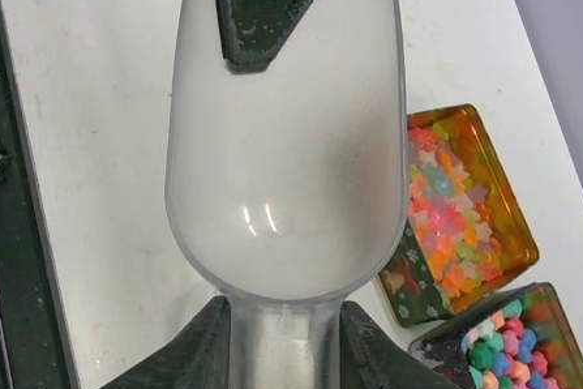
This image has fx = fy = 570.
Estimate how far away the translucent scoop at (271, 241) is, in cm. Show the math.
Real size ≈ 5.1 cm
Endpoints: (176, 241), (397, 241)
Apparent size = 397 - 176 = 221 px
Distance = focal length × real size / apparent size = 570 × 5.1 / 221 = 13.2 cm
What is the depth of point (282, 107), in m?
0.139
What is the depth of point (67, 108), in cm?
36.5
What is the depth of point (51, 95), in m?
0.361
